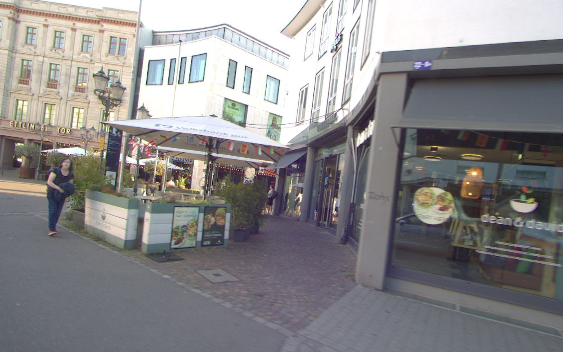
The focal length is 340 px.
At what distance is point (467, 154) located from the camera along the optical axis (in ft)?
23.1

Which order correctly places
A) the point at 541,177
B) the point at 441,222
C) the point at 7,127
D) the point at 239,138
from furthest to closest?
the point at 7,127
the point at 541,177
the point at 239,138
the point at 441,222

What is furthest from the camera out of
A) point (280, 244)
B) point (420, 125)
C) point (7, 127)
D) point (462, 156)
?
point (7, 127)

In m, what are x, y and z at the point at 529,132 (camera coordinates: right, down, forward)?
(3.16, -0.53, 4.32)

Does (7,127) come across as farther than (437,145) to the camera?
Yes

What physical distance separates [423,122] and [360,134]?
502 centimetres

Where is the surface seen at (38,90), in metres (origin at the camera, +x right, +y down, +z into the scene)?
(-25.11, -8.50, 35.63)

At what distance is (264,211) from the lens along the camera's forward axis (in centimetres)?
1041

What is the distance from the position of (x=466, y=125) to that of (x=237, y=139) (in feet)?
16.3

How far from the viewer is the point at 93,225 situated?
7.60m

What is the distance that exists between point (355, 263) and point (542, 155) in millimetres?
4240

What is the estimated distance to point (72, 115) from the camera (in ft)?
117

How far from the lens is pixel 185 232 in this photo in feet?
23.1

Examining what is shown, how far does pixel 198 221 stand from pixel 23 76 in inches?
1582

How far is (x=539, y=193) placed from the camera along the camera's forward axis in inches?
818

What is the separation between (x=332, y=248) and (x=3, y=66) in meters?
41.2

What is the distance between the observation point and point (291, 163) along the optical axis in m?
17.2

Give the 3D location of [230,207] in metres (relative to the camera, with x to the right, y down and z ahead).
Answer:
(-1.20, 0.73, 7.97)

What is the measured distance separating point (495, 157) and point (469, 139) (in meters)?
0.72

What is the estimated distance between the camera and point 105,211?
23.9 feet

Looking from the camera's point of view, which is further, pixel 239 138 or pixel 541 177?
pixel 541 177

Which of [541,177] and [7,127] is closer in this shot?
[541,177]

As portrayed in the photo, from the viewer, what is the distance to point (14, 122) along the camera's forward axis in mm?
34482
